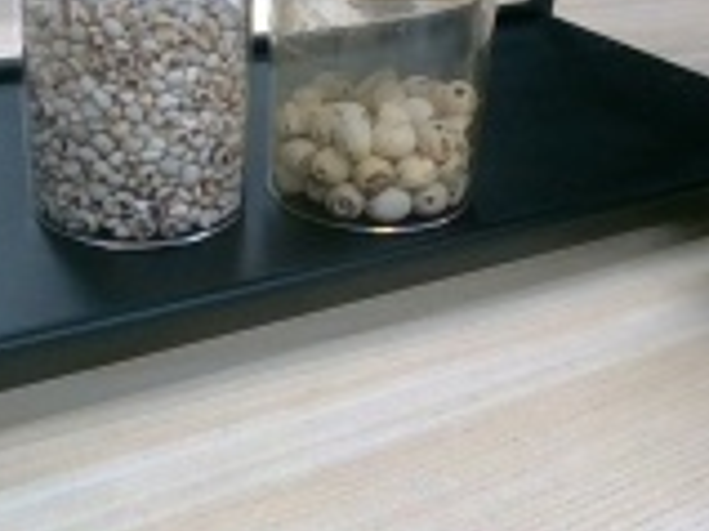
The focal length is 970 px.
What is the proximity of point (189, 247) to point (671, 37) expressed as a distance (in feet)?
1.28

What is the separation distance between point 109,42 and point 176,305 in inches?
2.77

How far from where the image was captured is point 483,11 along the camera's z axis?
291 mm

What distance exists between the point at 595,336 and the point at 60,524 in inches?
6.07

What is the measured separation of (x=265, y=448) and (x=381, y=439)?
0.03 m

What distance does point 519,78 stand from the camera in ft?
1.48

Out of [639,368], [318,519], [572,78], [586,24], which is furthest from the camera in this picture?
[586,24]

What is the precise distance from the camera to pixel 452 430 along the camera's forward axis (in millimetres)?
233

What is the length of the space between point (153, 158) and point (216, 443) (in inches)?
3.33

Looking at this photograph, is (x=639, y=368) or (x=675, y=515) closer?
(x=675, y=515)

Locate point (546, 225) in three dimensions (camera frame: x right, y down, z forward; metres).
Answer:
(0.059, -0.013, 0.303)

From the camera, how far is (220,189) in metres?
0.28

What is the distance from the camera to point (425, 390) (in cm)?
24.6

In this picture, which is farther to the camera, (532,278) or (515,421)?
(532,278)

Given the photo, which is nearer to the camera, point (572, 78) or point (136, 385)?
point (136, 385)

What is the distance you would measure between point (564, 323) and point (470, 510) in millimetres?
87

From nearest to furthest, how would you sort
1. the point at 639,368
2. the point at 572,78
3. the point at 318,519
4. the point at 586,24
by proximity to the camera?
1. the point at 318,519
2. the point at 639,368
3. the point at 572,78
4. the point at 586,24

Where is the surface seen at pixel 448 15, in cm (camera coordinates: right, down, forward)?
(2.7, -7.3, 28.0)

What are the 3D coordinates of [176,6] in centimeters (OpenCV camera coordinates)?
(-4.6, -6.7, 24.5)

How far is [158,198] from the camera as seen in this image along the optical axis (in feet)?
0.88

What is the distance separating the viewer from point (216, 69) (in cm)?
26.1

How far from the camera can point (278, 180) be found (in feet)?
1.03

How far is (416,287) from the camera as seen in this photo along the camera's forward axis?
290 millimetres
